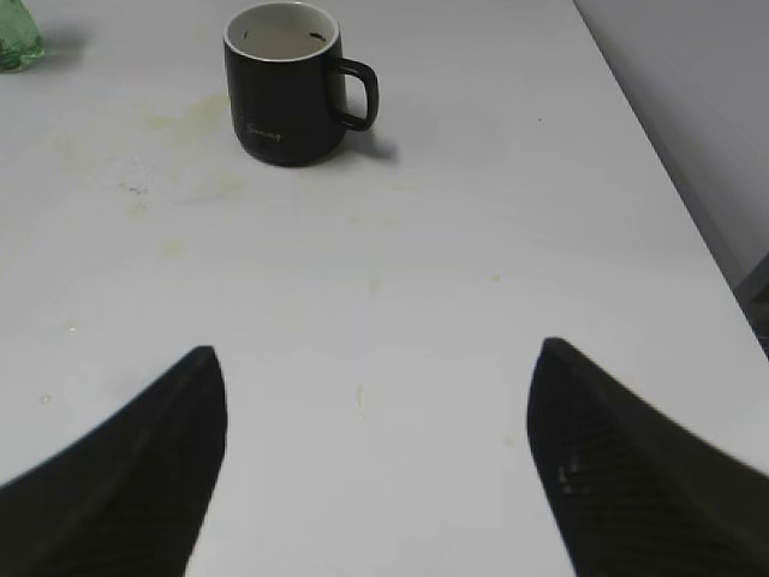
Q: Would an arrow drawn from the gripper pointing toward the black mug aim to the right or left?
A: left
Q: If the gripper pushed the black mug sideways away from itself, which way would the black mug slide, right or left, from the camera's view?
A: left
